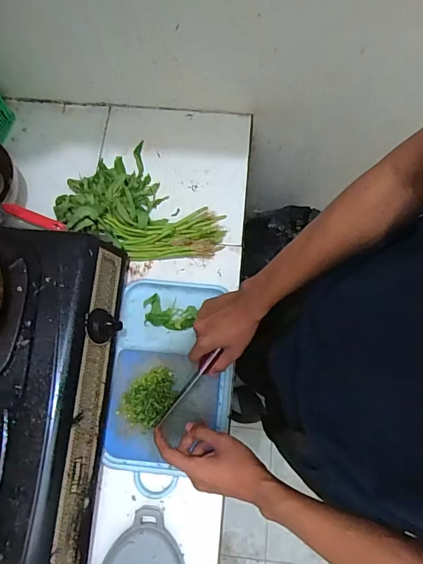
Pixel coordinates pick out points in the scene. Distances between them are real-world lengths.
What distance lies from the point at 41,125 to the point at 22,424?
1.908ft

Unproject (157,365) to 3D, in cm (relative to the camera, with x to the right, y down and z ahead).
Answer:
(-8.6, 13.3, 64.1)

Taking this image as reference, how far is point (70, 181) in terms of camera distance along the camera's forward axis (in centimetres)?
76.0

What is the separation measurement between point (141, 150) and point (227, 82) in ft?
0.680

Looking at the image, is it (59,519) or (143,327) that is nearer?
(59,519)

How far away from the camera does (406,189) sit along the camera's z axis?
39.0 centimetres

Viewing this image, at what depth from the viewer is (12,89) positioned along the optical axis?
2.643 feet

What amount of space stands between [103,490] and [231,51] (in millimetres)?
750

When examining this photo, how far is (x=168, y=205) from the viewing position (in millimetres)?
763

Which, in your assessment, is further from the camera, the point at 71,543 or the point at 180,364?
the point at 180,364

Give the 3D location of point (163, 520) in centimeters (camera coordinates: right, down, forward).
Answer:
(-7.0, 34.8, 58.4)

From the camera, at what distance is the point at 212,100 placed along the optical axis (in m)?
0.791

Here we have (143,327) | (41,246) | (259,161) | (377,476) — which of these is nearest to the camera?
(377,476)

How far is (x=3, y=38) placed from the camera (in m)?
0.718

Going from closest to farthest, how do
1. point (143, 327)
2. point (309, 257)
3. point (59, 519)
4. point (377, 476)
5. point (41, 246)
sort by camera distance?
point (377, 476) < point (309, 257) < point (59, 519) < point (41, 246) < point (143, 327)

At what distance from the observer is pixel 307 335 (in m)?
0.441

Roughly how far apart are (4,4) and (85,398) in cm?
65.5

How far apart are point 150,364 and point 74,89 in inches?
22.63

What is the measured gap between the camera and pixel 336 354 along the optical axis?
399 mm

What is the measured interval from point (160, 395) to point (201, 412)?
72mm

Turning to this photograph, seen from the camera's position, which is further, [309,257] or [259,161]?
[259,161]

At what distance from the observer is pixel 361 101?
2.651 ft

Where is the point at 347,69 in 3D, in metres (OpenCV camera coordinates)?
(0.243, -0.380, 0.717)
